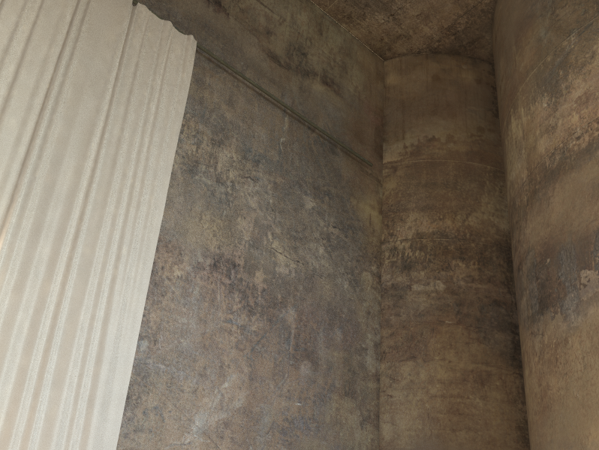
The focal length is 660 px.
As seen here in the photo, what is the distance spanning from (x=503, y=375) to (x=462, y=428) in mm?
1087

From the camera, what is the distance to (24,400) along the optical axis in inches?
227

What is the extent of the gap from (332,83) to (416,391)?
5.47 metres

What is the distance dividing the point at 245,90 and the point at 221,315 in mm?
3693

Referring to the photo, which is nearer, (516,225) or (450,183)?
(516,225)

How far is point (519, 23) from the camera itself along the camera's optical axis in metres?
10.8

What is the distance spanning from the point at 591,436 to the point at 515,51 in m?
6.25

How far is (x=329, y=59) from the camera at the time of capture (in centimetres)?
1198

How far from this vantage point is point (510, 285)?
34.0 ft

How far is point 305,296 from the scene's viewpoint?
30.0 feet

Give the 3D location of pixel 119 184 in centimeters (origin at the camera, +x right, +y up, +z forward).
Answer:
(-205, 46, 756)

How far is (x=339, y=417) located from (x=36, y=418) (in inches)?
165

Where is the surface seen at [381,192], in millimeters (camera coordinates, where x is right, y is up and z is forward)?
(1391, 530, 11459)

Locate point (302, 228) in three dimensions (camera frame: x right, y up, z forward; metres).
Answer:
(0.05, -0.06, 9.69)

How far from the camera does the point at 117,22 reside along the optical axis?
28.3 feet

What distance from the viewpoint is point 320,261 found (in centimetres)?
965

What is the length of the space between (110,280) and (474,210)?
20.9 ft

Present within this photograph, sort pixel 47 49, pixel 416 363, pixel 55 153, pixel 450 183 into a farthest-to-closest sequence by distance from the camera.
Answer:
pixel 450 183 → pixel 416 363 → pixel 47 49 → pixel 55 153

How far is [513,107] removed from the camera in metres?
10.4

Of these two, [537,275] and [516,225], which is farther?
[516,225]

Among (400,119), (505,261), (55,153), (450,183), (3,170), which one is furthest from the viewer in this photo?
(400,119)

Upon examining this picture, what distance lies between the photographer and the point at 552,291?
807 centimetres

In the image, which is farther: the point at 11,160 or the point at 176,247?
the point at 176,247
